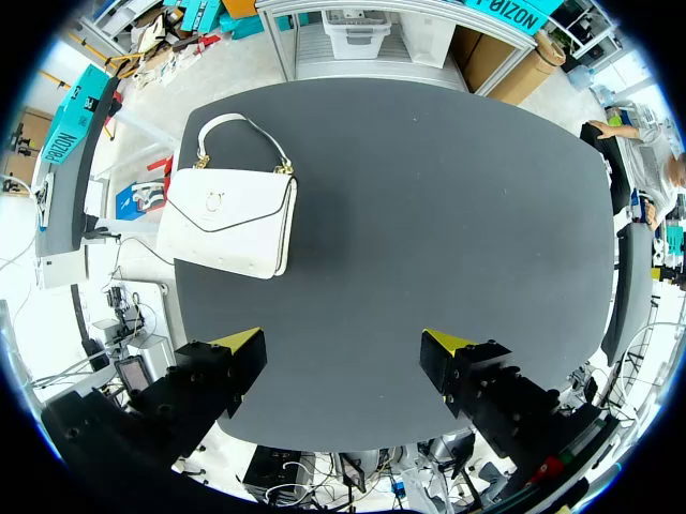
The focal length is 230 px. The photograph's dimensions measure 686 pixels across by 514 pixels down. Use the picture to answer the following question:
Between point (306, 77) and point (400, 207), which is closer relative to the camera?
point (400, 207)

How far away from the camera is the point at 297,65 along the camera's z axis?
90.3 centimetres

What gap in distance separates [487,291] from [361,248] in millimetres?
223

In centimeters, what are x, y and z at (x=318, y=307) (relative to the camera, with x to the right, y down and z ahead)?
(-3.4, 7.6, 31.8)

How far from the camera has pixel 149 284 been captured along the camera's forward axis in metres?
0.965

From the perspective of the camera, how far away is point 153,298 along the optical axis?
97.3cm

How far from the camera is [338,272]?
31.5 centimetres

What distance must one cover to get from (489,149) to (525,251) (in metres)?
0.194

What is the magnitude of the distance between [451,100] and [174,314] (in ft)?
5.035

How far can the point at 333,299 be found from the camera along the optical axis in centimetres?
31.7

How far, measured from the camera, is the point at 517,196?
309mm

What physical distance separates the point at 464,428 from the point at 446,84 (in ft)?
4.952

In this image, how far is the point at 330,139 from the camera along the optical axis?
0.307 meters

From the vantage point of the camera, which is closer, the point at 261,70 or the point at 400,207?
the point at 400,207

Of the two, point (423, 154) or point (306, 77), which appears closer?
point (423, 154)

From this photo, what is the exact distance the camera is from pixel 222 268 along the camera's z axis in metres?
0.253

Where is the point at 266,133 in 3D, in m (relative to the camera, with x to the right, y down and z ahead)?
(-0.120, -0.191, 0.306)

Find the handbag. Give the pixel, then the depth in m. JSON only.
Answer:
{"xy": [230, 224], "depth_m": 0.252}
